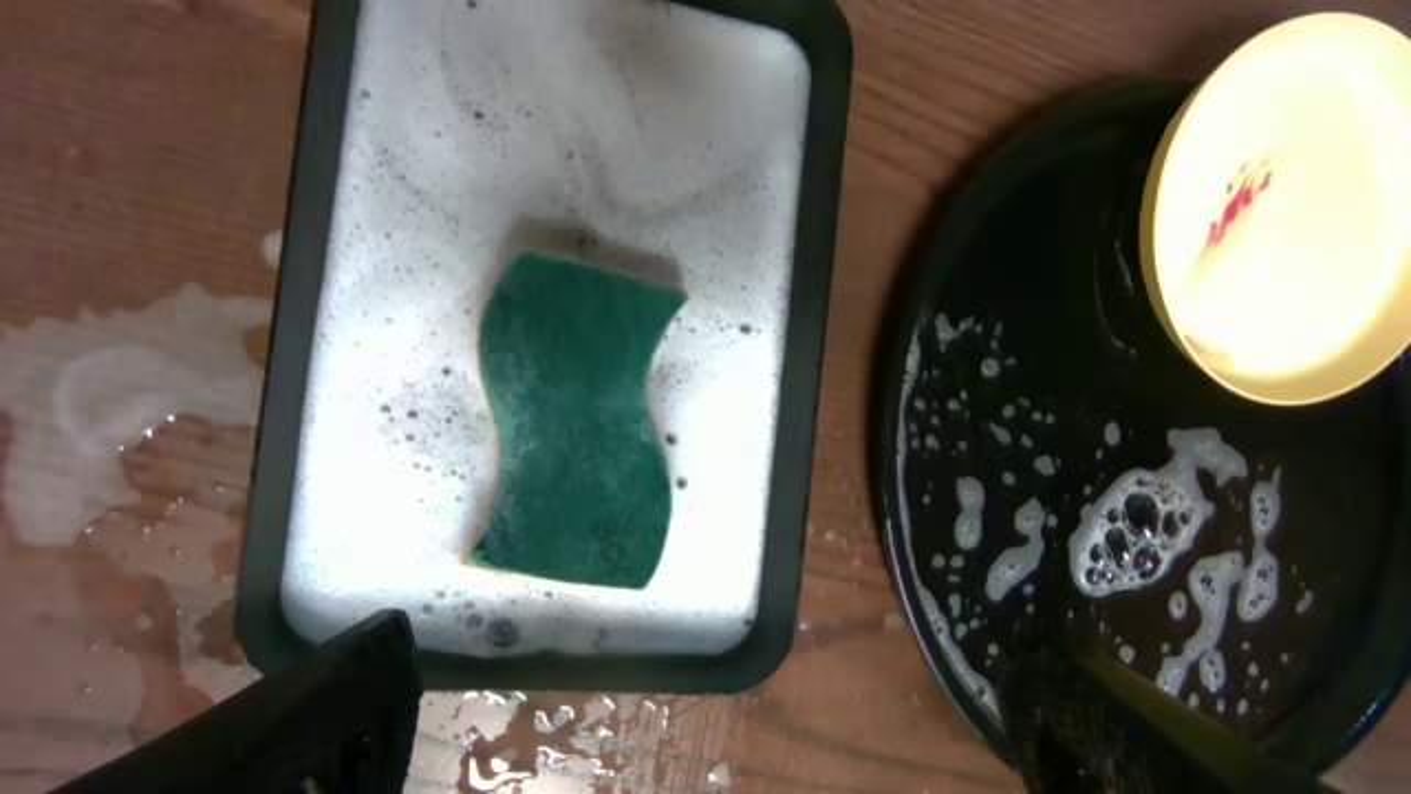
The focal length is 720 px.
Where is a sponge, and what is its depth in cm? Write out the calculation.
Location: (578, 420)
Edges: (563, 581), (585, 266)
Size in pixels = √((585 − 563)² + (581 − 266)²) = 316 px
Real size ≈ 11.4 cm
Distance from the camera = focal length × real size / size in pixels = 720 × 11.4 / 316 = 26.0 cm
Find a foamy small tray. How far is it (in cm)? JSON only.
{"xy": [739, 331], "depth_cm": 29.3}
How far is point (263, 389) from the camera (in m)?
0.255
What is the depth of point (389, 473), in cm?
25.6
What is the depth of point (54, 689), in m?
0.240
